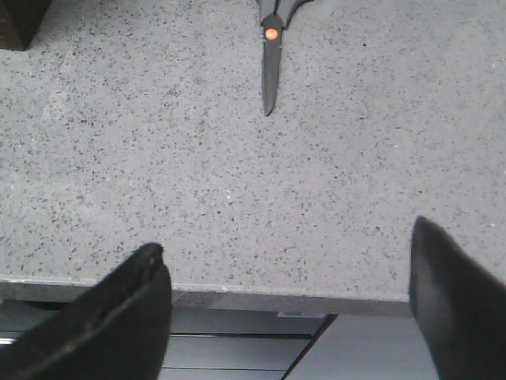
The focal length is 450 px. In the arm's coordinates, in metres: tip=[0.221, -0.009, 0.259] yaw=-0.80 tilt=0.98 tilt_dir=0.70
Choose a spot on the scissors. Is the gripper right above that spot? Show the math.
Scissors: pixel (275, 11)
Going straight down, the gripper lands at: (268, 376)
Offset right in the image ≈ 0.003 m
Offset up in the image ≈ 0.283 m
Image right, in the arm's axes = (cos(yaw), sin(yaw)) = (cos(-0.80), sin(-0.80)) = (0.697, -0.717)
Image up, in the arm's axes = (-sin(yaw), cos(yaw)) = (0.717, 0.697)
Move = offset right * image right + offset up * image up = 0.003 * (0.697, -0.717) + 0.283 * (0.717, 0.697) = (0.205, 0.195) m
Target = tip + move = (0.221, -0.009) + (0.205, 0.195) = (0.426, 0.186) m
Distance to move = sqrt(0.205^2 + 0.195^2) = 0.283 m
Lined up (within 0.02 m)? 0.283 >= 0.02, so no
